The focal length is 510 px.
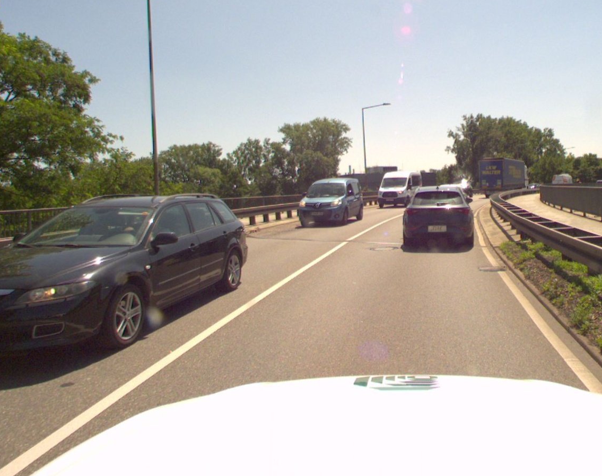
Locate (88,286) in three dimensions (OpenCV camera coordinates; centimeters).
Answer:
(-195, 42, 540)

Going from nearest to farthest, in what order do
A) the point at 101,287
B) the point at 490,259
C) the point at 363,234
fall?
the point at 101,287, the point at 490,259, the point at 363,234

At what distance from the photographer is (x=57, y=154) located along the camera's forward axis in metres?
19.2

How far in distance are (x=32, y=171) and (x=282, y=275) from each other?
16087 millimetres

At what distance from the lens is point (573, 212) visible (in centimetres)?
1855

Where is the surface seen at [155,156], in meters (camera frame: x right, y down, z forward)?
(-5.04, -2.96, 19.45)

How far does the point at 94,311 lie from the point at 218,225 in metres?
3.17

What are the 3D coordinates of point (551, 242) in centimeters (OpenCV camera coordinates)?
(384, 10, 736)

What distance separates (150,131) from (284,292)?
13244 millimetres

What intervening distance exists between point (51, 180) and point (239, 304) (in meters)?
17.1

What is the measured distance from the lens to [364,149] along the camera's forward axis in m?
45.3

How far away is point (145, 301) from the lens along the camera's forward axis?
577cm

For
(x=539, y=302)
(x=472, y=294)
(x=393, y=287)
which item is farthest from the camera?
(x=393, y=287)

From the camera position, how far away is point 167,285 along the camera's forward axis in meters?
6.08

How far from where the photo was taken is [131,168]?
1912cm

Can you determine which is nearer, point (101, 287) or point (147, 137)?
point (101, 287)

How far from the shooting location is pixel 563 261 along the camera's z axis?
736cm

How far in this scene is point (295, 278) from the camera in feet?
28.8

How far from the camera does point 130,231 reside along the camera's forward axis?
7545mm

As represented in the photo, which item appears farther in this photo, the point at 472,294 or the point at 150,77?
the point at 150,77

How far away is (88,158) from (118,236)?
43.7 feet

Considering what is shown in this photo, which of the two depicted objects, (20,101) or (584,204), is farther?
(20,101)

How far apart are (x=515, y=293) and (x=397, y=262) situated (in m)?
3.56
